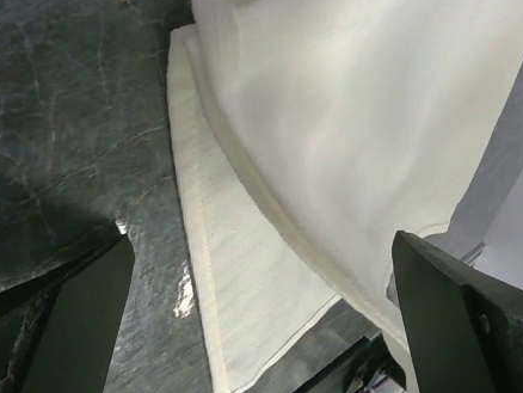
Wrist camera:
In gripper-forward terms, how far away is the cloth at (356, 66) from the tips? Answer: ~7.1 centimetres
Operator check: the cloth at (356, 66) left or right of TCP? Answer: Right
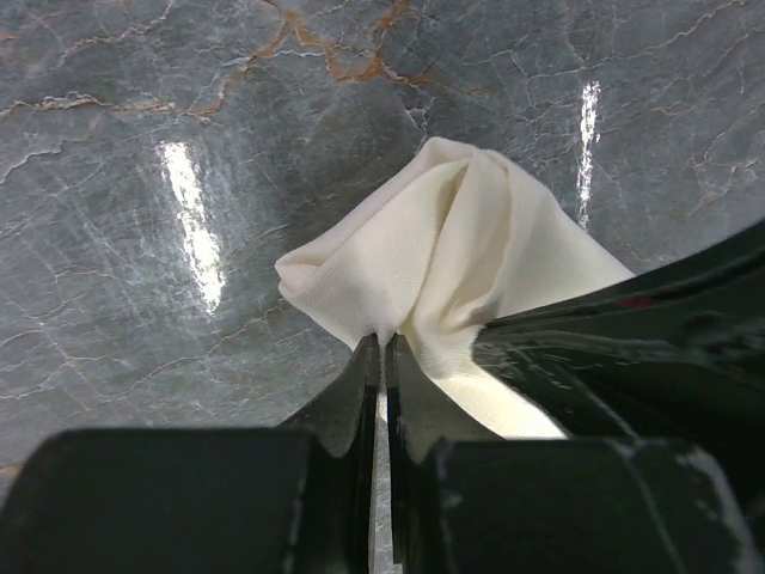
In gripper-forward terms, how far away is the fabric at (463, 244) from the tips? Answer: ~1.9 centimetres
Operator check: the fabric left or right of TCP? Answer: Right
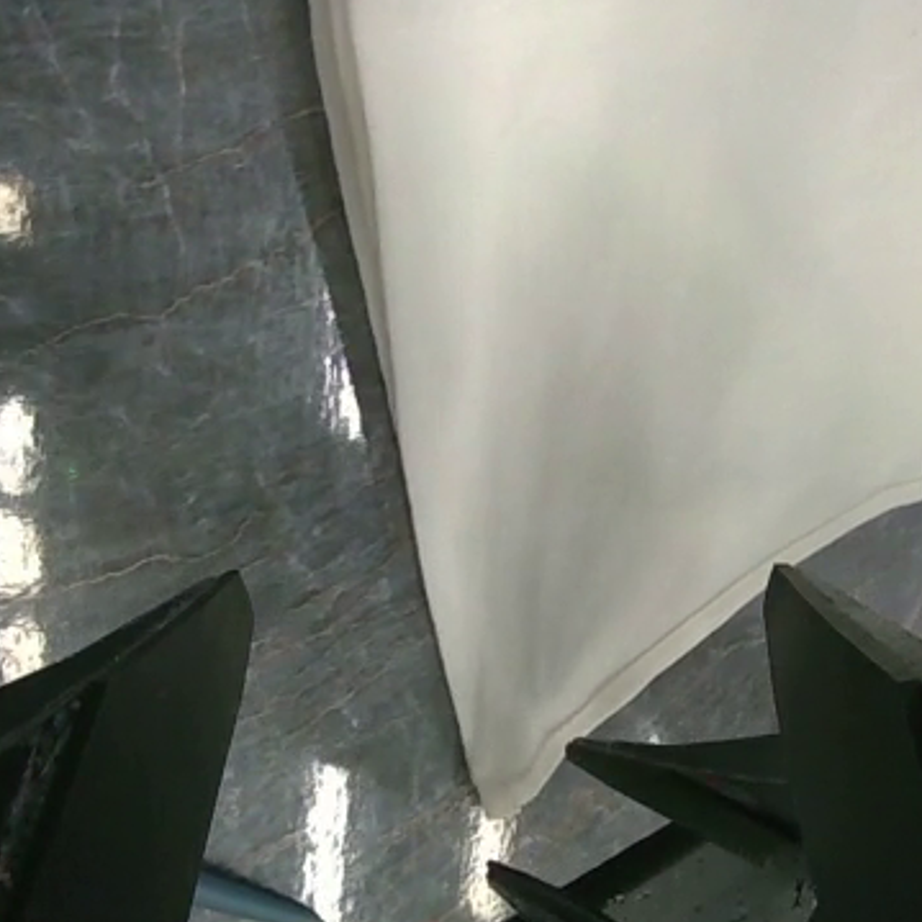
In gripper-forward terms, how far away is the cloth at (651, 109) from the tips? Answer: ~15.8 centimetres
Operator check: the cloth at (651, 109) left or right of TCP? Answer: Right
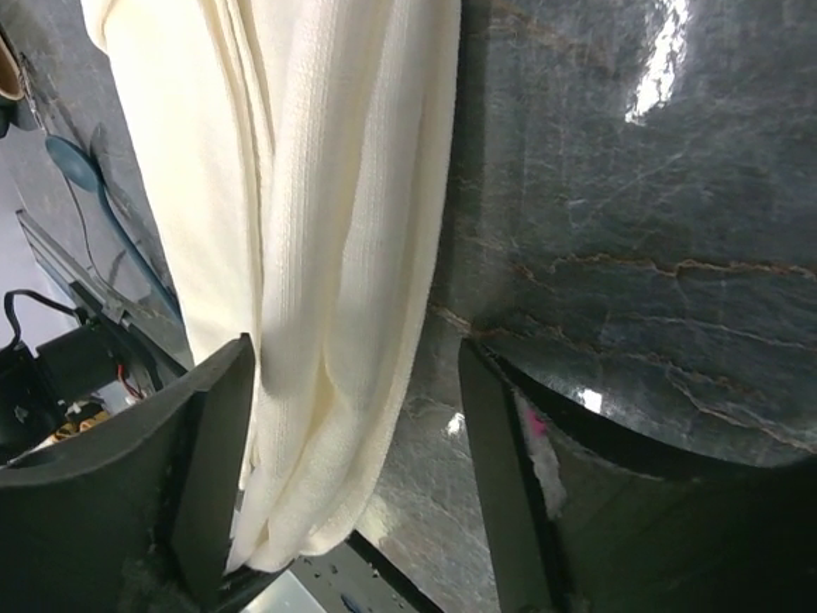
In gripper-forward terms, how far away is the fabric at (289, 134) from the tips? Answer: ~1.5 centimetres
Operator check: the fabric at (289, 134) left or right of TCP? Answer: Left
